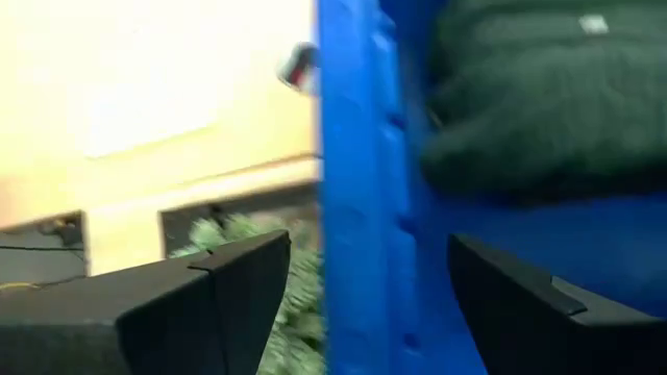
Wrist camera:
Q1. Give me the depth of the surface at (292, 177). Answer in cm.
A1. 33.5

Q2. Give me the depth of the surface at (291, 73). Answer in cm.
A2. 34.3

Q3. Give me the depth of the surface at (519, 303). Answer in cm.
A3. 7.1

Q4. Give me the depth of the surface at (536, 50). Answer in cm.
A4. 19.6

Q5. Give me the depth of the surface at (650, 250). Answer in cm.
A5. 20.9

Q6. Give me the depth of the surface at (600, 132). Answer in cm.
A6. 17.9

